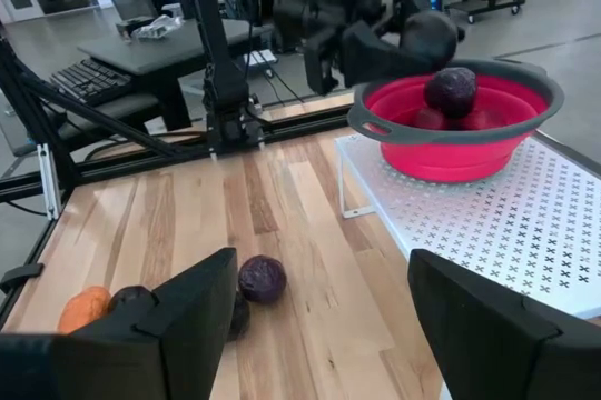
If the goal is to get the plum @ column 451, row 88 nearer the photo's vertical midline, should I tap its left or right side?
Right.

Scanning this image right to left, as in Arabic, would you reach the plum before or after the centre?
Before.

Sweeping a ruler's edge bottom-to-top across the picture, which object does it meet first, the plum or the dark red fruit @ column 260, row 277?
The dark red fruit.

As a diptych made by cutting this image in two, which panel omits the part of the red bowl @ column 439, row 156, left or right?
Left.

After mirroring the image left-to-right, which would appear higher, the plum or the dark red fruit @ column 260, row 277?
The plum.

